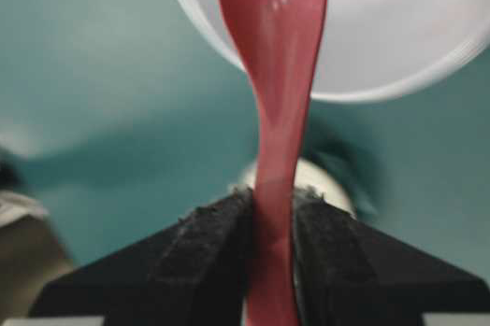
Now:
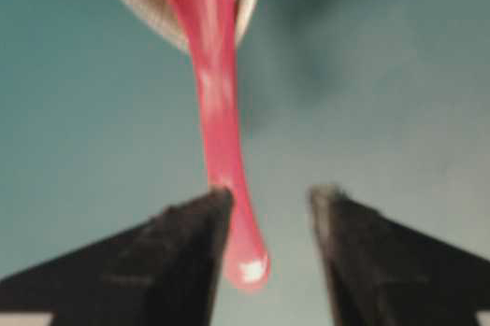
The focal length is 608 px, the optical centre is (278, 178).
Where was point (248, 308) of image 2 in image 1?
out of view
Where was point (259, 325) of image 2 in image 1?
out of view
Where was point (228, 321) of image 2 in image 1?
out of view
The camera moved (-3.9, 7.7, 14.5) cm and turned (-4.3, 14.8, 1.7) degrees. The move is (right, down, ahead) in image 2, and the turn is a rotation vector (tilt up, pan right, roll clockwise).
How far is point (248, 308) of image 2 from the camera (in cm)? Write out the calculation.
Same point in image 1: out of view, so can't triangulate
Depth by eye ≈ 27.7 cm
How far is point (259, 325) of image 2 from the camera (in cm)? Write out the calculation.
Same point in image 1: out of view, so can't triangulate
Depth by eye ≈ 28.1 cm
